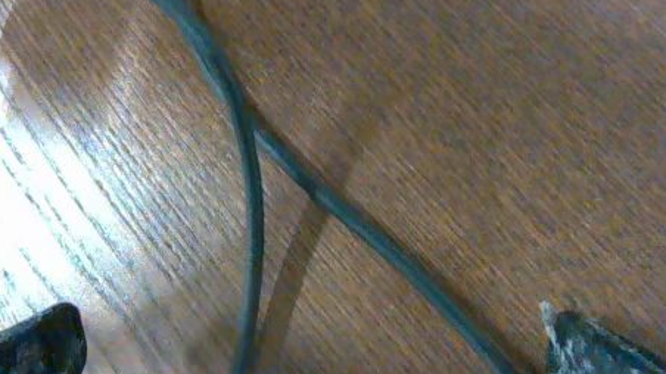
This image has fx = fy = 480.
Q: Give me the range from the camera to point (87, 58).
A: Around 13.0 cm
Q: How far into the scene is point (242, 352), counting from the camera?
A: Around 11.2 cm
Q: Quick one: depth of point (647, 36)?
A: Around 11.1 cm
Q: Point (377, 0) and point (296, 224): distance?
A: Around 6.1 cm
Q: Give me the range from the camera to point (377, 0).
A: Around 12.2 cm
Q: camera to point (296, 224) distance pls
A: Around 11.5 cm
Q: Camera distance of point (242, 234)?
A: Around 11.6 cm
